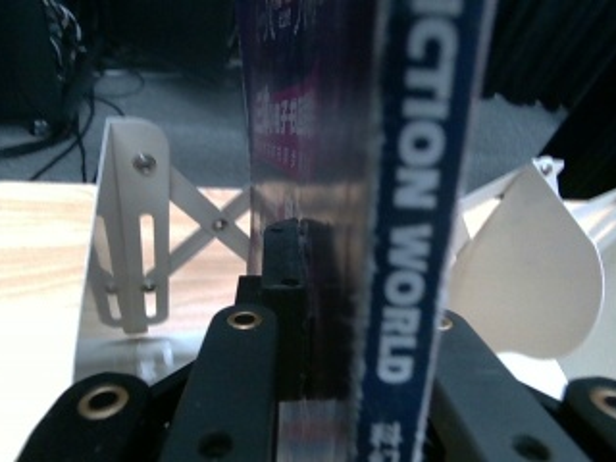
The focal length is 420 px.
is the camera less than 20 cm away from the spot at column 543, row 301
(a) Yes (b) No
b

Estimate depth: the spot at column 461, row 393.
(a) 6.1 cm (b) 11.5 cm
a

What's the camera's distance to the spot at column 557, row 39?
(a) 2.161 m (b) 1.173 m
a

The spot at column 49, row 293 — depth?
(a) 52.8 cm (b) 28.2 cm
b

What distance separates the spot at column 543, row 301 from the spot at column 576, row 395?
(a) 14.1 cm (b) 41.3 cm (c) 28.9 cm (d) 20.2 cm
d

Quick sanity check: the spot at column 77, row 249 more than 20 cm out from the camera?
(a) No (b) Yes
b

